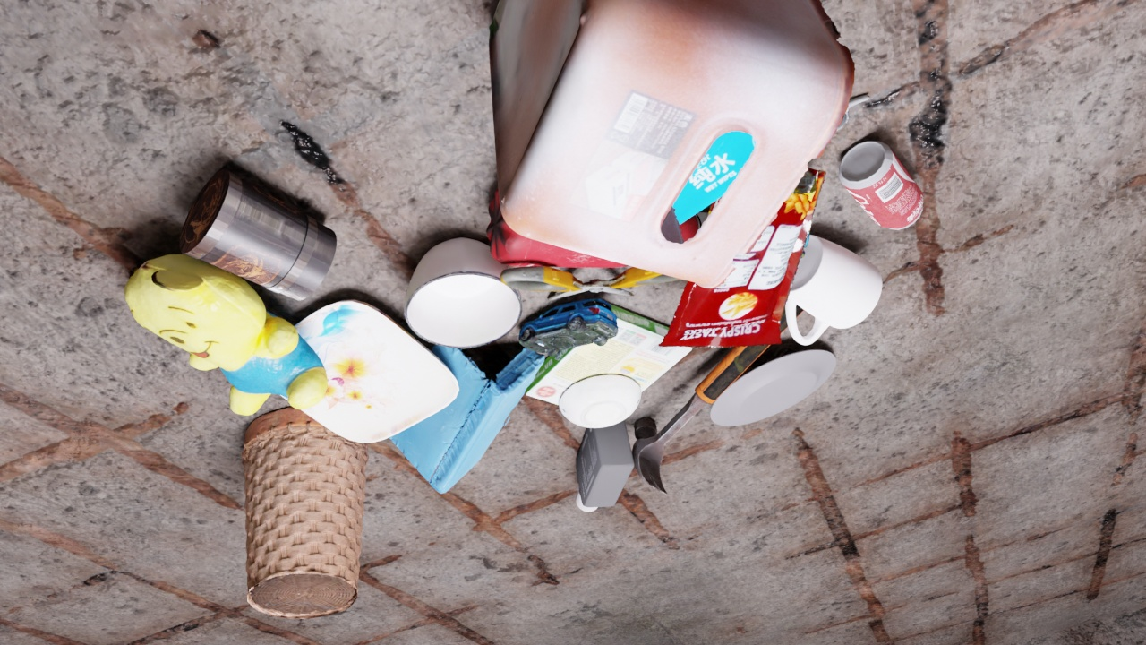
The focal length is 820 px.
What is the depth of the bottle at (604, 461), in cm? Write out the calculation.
Edge pixels: (604, 427), (604, 507)
True size across the view ≈ 11.0 cm
Apparent size = 507 - 427 = 80 px
Distance from the camera = focal length × true size / apparent size = 820 × 11.0 / 80 = 112.8 cm
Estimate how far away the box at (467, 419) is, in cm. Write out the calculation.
Edge pixels: (525, 348), (437, 491)
True size across the view ≈ 20.6 cm
Apparent size = √((525 - 437)² + (491 - 348)²) = 168 px
Distance from the camera = focal length × true size / apparent size = 820 × 20.6 / 168 = 100.5 cm
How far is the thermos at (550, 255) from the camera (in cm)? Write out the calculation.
Edge pixels: (488, 206), (696, 233)
True size across the view ≈ 20.2 cm
Apparent size = √((696 - 488)² + (233 - 206)²) = 210 px
Distance from the camera = focal length × true size / apparent size = 820 × 20.2 / 210 = 78.9 cm
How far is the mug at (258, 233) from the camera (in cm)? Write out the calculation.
Edge pixels: (191, 205), (331, 265)
True size across the view ≈ 13.8 cm
Apparent size = √((331 - 191)² + (265 - 205)²) = 152 px
Distance from the camera = focal length × true size / apparent size = 820 × 13.8 / 152 = 74.4 cm
